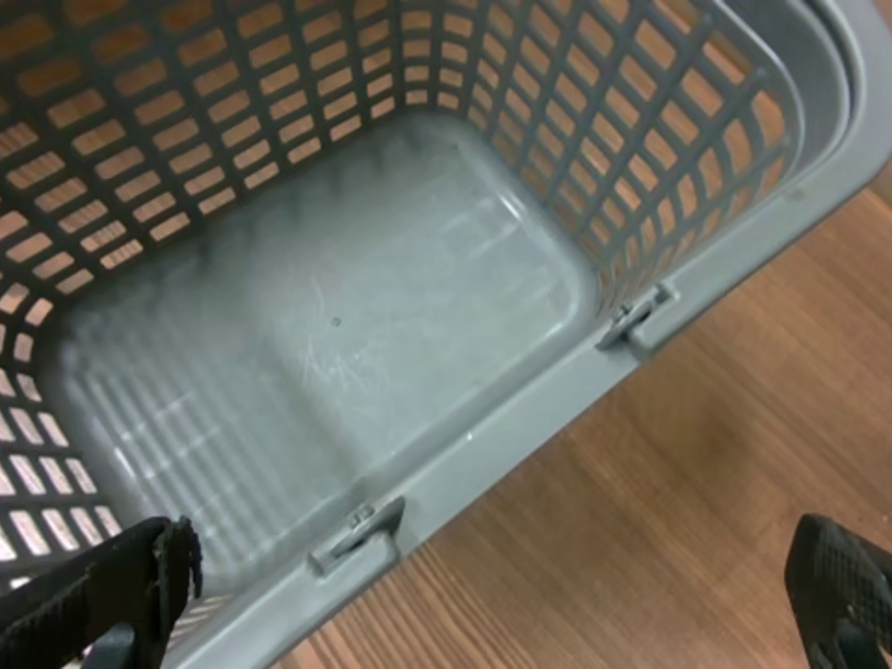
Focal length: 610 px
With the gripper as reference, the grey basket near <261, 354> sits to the left.
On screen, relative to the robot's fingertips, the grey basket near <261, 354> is higher.
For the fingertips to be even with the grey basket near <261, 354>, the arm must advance 30.0 cm.
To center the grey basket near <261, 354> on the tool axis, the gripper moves 15.8 cm to the left and 12.4 cm down.
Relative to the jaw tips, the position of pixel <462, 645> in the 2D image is lower.
